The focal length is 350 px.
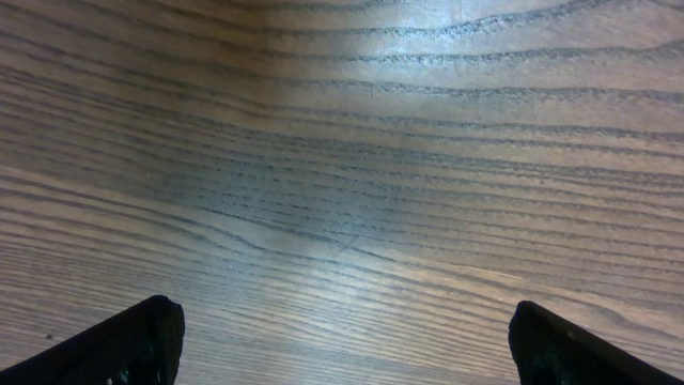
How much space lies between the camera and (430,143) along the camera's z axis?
0.454 feet

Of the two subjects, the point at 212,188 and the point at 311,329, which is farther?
the point at 311,329

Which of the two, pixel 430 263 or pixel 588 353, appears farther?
pixel 430 263

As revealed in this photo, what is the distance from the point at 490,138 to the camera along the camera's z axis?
138 millimetres

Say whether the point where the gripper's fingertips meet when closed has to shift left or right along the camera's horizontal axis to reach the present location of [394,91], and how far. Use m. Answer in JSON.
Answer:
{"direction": "right", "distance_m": 0.020}

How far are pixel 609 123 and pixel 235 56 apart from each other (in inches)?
5.74

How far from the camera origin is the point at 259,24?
117 millimetres

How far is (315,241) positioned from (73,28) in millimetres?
118

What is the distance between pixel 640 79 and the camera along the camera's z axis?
0.13 m

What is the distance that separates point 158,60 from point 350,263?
0.11 m

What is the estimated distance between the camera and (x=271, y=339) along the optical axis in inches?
7.31

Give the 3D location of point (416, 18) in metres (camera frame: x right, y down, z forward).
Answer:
(0.025, -0.059, 0.118)

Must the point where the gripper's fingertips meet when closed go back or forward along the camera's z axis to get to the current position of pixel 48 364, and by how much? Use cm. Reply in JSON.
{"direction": "back", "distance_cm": 3.6}

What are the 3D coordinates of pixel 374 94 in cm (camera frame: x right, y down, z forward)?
(1.1, -3.7, 12.9)

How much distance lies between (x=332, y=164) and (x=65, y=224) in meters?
0.12

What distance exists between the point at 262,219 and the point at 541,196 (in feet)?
0.40

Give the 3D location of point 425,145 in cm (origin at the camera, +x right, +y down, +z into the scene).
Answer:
(3.3, -1.9, 13.8)

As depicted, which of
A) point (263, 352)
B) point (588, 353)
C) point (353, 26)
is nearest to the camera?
point (588, 353)

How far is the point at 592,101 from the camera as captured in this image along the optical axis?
132 millimetres

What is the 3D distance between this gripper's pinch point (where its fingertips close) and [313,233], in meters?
0.06

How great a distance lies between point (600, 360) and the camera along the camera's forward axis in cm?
6.4

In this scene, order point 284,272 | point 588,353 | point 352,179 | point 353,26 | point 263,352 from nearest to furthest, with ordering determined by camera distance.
1. point 588,353
2. point 353,26
3. point 352,179
4. point 284,272
5. point 263,352

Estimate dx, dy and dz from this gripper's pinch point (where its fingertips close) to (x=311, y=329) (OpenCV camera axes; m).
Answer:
(-0.016, 0.039, 0.088)

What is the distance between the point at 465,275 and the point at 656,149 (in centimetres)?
9.5

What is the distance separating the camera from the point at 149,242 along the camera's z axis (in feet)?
0.51

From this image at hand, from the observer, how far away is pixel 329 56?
122 millimetres

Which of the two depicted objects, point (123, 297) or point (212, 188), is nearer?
point (212, 188)
